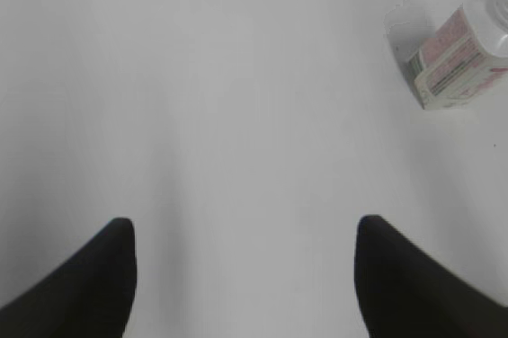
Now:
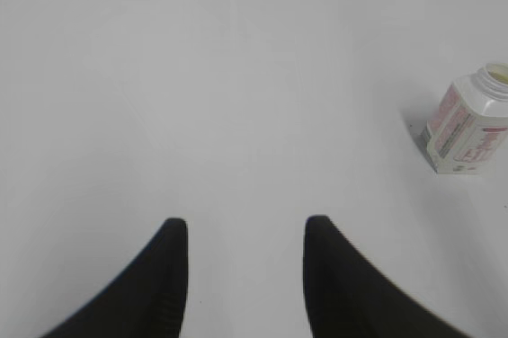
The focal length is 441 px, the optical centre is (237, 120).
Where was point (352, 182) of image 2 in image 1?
[330, 129]
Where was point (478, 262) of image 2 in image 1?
[465, 216]
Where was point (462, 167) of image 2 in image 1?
[454, 104]
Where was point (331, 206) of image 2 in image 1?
[307, 163]
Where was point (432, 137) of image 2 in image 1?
[424, 69]
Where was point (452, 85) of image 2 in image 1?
[460, 11]
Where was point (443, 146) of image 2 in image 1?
[438, 82]
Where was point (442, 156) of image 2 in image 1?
[435, 94]
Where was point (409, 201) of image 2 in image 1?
[393, 148]
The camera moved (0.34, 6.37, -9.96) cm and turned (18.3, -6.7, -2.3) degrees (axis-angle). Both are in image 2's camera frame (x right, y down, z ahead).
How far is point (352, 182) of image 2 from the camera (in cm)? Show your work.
In image 1: (330, 129)
Lens distortion: small
Corrected for the turn = (330, 129) rotated by (-18.3, 6.7, 2.3) degrees = (390, 284)
Parallax in y = 284 − 182 = 102 px
Pixels from centre = 284 − 120 = 164 px
Depth = (focal length × move down − pixels from centre × move ahead) ÷ parallax = (441 × 6.37 − 164 × (-9.96)) ÷ 102 = (2809.17 − (-1633.44)) ÷ 102 = 4442.61 ÷ 102 = 43.6 cm
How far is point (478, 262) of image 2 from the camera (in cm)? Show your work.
In image 1: (465, 216)
Lens distortion: small
Corrected for the turn = (465, 216) rotated by (-18.3, 6.7, 2.3) degrees = (567, 409)
Parallax in y = 409 − 262 = 147 px
Pixels from centre = 409 − 120 = 289 px
Depth = (focal length × move down − pixels from centre × move ahead) ÷ parallax = (441 × 6.37 − 289 × (-9.96)) ÷ 147 = (2809.17 − (-2878.44)) ÷ 147 = 5687.61 ÷ 147 = 38.7 cm
